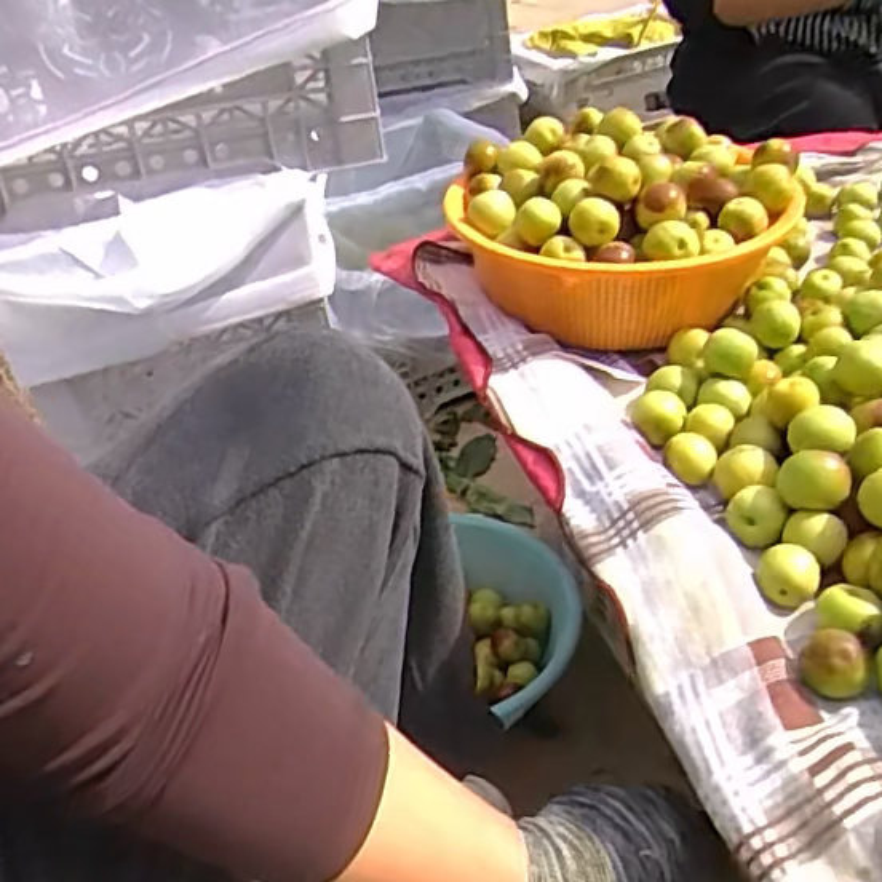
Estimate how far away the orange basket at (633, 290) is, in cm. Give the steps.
Edge pixels: (442, 204), (802, 218)
Physical size ≈ 27.9 cm
Size in the image = sqrt((802 - 442)^2 + (218 - 204)^2) = 360 px
Focal length ≈ 920 px
Depth = focal length * physical size / size in the image = 920 * 27.9 / 360 = 71.3 cm
